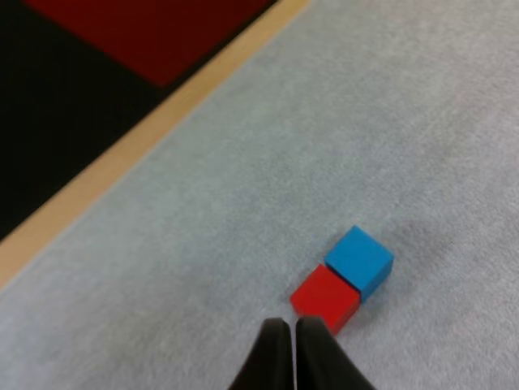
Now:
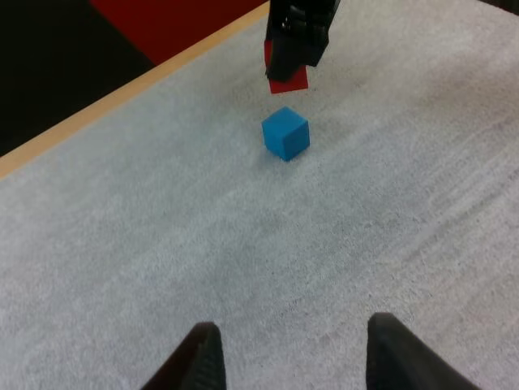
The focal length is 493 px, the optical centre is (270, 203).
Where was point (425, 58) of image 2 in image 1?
out of view
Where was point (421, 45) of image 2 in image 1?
out of view
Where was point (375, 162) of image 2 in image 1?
[495, 307]
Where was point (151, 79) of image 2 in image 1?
[137, 149]
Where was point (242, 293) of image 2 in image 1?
out of view
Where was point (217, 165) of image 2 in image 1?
[259, 312]
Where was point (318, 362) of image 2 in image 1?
out of view
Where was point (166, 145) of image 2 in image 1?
[178, 275]
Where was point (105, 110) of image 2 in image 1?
[78, 209]
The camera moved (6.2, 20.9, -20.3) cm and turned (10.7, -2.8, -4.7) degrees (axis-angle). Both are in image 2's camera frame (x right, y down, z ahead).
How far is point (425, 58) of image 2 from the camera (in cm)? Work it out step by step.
In image 1: out of view, so can't triangulate
Estimated depth: about 65.5 cm
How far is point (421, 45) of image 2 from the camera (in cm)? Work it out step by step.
In image 1: out of view, so can't triangulate
Estimated depth: about 67.3 cm
